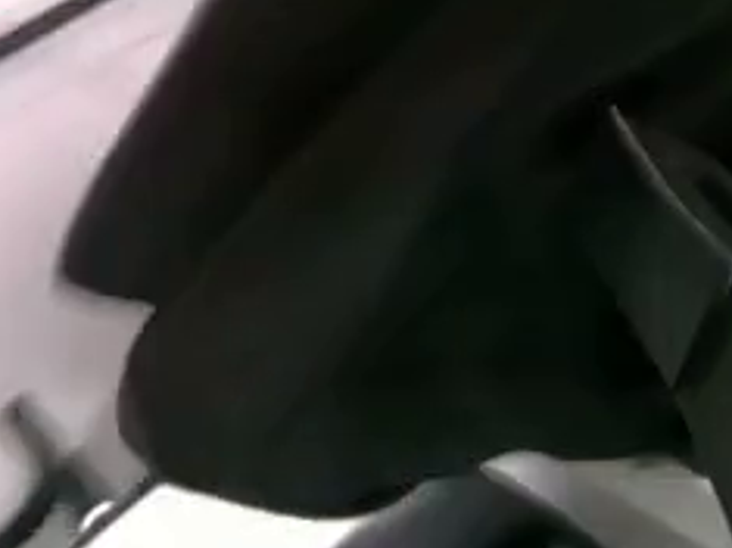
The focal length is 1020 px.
(1) Is the spot at pixel (32, 38) farther from the camera than the spot at pixel (661, 543)?
Solution: Yes
(2) Relative to the camera, is the spot at pixel (147, 502) farther off than the spot at pixel (45, 244)?
Solution: No
(3) Distance between the spot at pixel (32, 38) and the spot at pixel (107, 60) please
Roughly is fine.
Solution: 3 inches
(4) Which is further into the scene, the spot at pixel (107, 60) or the spot at pixel (4, 505)?
Solution: The spot at pixel (107, 60)
(5) How far off is the spot at pixel (4, 141) from whoever took this picture? Roughly is fine.
Solution: 35 inches
